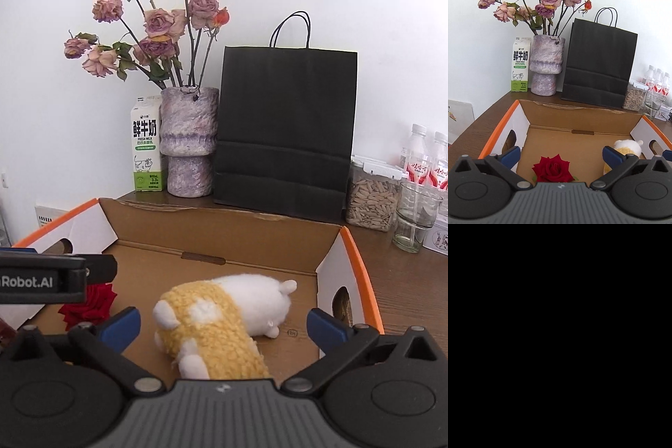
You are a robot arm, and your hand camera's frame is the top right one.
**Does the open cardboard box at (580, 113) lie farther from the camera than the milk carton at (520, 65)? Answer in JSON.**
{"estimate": false}

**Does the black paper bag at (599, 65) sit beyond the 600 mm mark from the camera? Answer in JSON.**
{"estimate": false}

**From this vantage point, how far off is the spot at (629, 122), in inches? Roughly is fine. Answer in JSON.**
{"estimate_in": 13}

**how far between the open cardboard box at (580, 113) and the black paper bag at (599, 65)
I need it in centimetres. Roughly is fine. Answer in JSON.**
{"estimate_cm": 25}

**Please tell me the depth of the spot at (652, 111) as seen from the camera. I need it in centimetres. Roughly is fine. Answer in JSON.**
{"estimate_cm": 46}

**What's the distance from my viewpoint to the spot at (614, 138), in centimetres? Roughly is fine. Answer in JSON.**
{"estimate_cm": 32}

